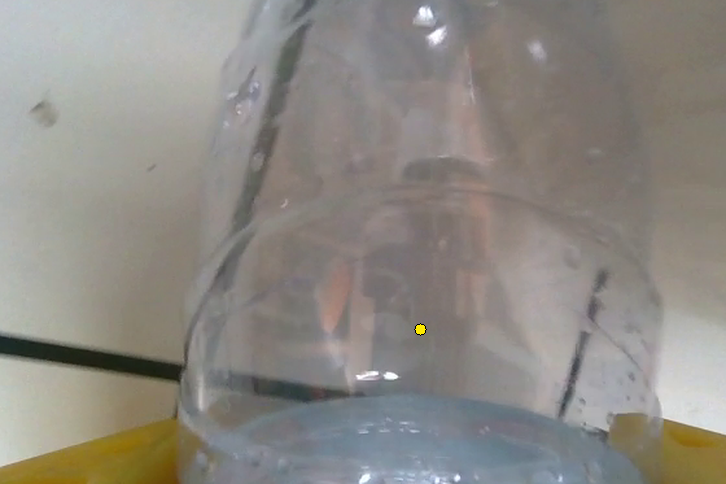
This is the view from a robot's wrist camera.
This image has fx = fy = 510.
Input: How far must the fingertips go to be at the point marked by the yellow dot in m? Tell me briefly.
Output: About 0.031 meters straight-line.
